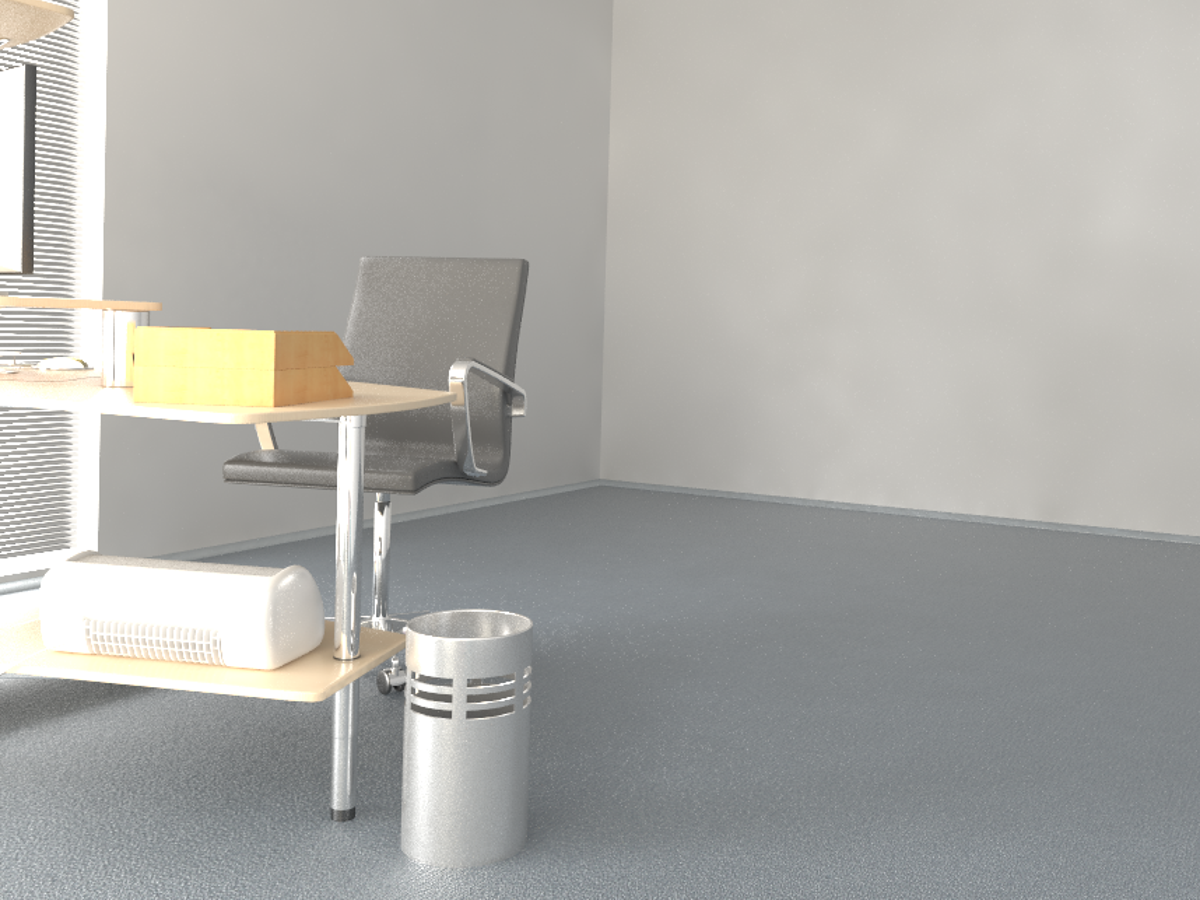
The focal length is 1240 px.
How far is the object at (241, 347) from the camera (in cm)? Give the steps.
Edge pixels: (128, 345), (349, 352)
Physical size ≈ 36.5 cm
Apparent size = √((349 - 128)² + (352 - 345)²) = 221 px
Depth = focal length × physical size / apparent size = 1240 × 36.5 / 221 = 204.8 cm
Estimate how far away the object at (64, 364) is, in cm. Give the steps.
Edge pixels: (35, 364), (90, 364)
Physical size ≈ 12.9 cm
Apparent size = 90 - 35 = 55 px
Depth = focal length × physical size / apparent size = 1240 × 12.9 / 55 = 290.8 cm
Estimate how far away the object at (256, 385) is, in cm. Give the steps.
Edge pixels: (132, 386), (350, 387)
Physical size ≈ 36.1 cm
Apparent size = √((350 - 132)² + (387 - 386)²) = 218 px
Depth = focal length × physical size / apparent size = 1240 × 36.1 / 218 = 205.3 cm
